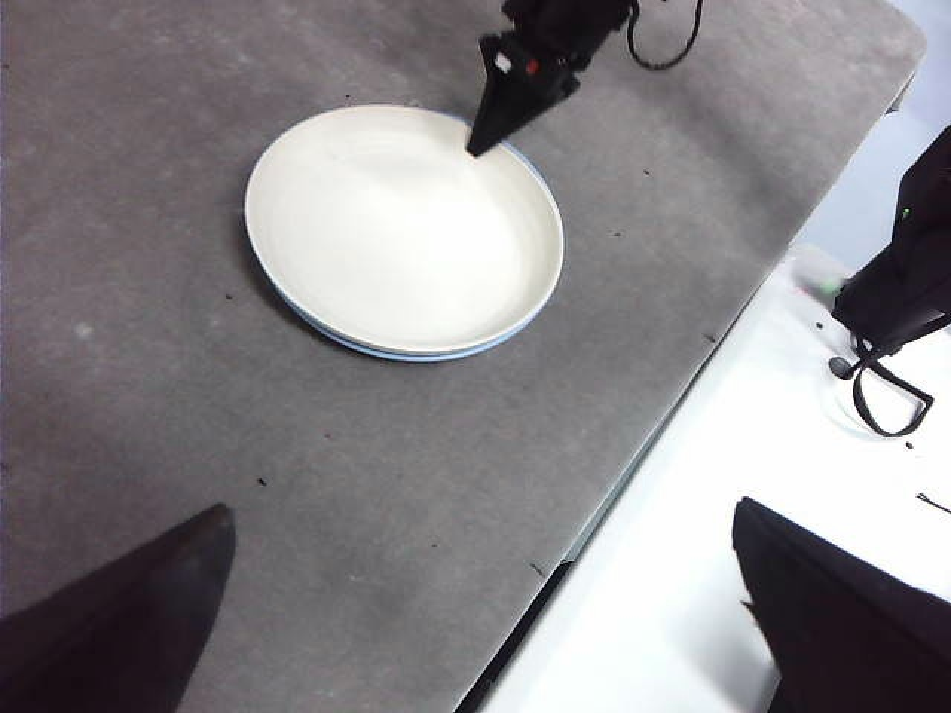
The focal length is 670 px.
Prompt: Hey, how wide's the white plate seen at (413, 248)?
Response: 20.5cm.

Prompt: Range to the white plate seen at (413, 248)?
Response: 45.9cm.

